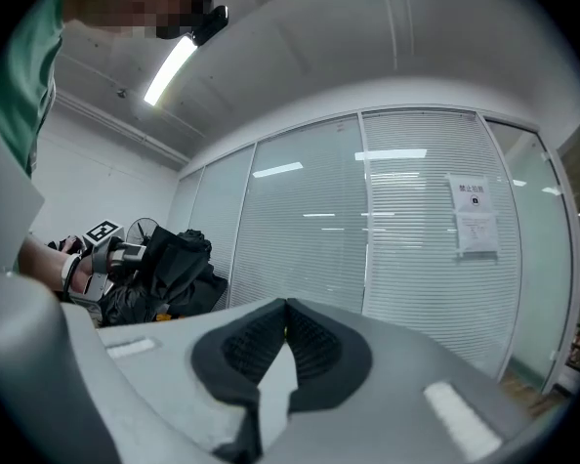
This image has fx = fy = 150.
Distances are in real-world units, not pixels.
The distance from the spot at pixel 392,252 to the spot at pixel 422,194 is 41.0 centimetres.
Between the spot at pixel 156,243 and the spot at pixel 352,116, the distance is 153.2 centimetres.
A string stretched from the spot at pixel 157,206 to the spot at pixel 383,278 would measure 357.6 centimetres.
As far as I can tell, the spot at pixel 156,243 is 14.4 centimetres from the camera.
